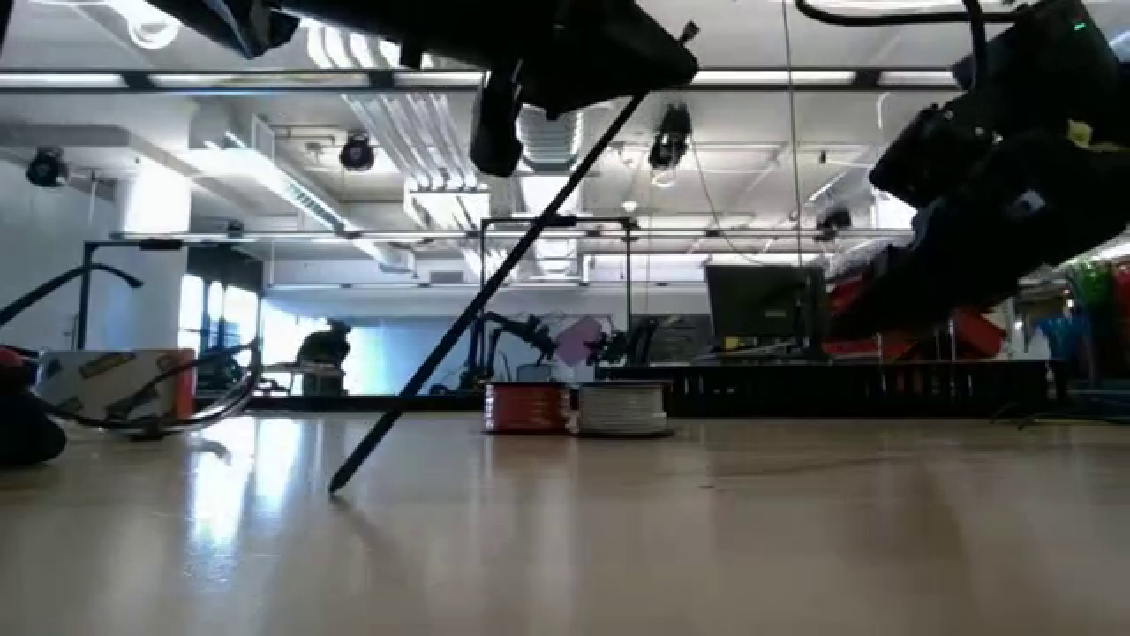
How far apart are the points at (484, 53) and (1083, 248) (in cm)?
28.0
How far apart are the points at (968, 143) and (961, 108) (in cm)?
2.2
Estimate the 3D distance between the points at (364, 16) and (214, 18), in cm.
8.1
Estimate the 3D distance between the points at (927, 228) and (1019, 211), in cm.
4.1
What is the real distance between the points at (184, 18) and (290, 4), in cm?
6.6
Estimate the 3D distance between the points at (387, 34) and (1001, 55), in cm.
34.4
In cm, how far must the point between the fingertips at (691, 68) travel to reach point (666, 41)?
2.3
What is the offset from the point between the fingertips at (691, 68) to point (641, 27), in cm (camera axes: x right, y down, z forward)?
-2.9, -1.0, -2.3
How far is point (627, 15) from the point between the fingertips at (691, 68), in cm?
4.7
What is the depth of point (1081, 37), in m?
0.319
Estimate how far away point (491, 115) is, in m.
0.316
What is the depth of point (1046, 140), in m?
0.259
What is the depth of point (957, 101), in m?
0.324
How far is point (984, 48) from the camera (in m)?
0.342
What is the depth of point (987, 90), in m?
0.355
